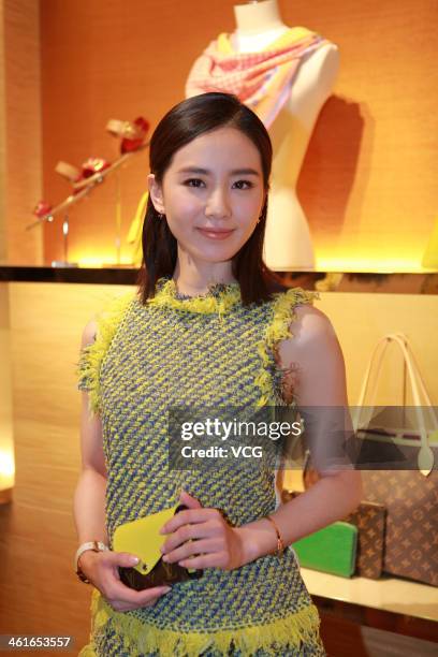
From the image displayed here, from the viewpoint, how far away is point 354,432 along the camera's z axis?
105 cm

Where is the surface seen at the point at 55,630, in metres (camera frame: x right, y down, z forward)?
(-0.42, 0.77, 1.91)

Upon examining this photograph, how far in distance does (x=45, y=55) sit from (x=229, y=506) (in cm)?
189

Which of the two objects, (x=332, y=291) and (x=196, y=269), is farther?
(x=332, y=291)

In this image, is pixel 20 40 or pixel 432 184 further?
pixel 20 40

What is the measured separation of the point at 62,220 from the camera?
237cm

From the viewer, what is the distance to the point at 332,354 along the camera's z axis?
0.90 m

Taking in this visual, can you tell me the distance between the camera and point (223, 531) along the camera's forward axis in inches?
32.5

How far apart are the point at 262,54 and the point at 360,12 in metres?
0.41

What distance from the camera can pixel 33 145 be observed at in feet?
7.70

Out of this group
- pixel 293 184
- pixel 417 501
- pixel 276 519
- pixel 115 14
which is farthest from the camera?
pixel 115 14

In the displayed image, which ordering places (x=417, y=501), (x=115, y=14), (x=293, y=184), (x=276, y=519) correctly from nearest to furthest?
(x=276, y=519), (x=417, y=501), (x=293, y=184), (x=115, y=14)

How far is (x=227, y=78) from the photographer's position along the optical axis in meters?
1.55

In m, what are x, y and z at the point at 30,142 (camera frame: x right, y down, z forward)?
(-0.59, -0.58, 2.33)

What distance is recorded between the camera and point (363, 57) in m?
1.80

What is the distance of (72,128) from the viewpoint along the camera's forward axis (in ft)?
7.66

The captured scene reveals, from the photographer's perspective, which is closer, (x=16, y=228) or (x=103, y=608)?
(x=103, y=608)

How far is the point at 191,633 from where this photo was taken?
0.88 metres

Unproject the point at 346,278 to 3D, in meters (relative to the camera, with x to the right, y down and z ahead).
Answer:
(0.22, -0.09, 1.28)

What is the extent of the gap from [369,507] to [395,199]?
0.79 m

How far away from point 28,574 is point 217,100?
58.2 inches

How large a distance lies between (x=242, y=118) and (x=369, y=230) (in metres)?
0.96

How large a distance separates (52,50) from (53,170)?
37cm
